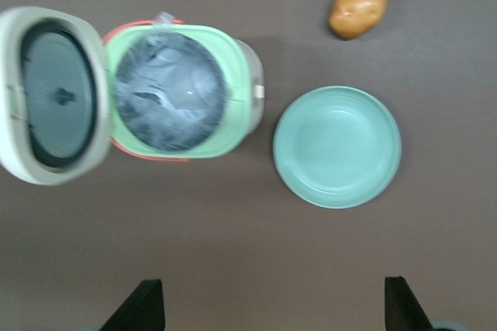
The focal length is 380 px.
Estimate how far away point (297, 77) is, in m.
0.61
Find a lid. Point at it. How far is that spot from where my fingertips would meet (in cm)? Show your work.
Where the fingertips would meet: pixel (277, 273), depth ≈ 15.5 cm
Lid: pixel (48, 103), depth ≈ 37.5 cm
Ahead = object depth - fingertip depth = 37.5 - 15.5 = 22.0 cm
Right of the fingertips ≈ -24.7 cm
Down from the fingertips ≈ -9.6 cm
Total distance = √(ahead² + right² + down²) = √(22.0² + (-24.7)² + (-9.6)²) = 34.4 cm
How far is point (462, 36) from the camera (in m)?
0.57
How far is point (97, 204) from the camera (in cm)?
67.7
